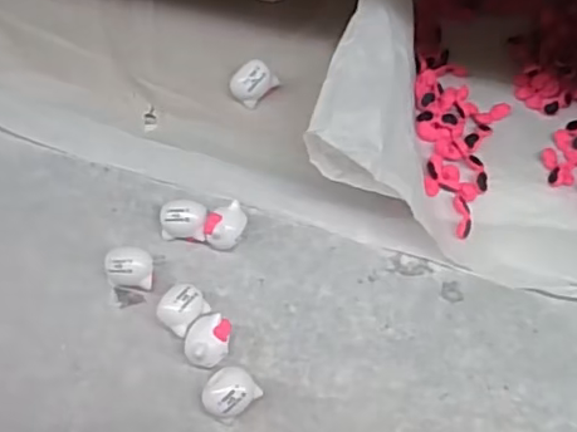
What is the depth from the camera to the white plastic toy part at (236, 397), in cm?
34.1
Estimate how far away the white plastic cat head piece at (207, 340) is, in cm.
35.2
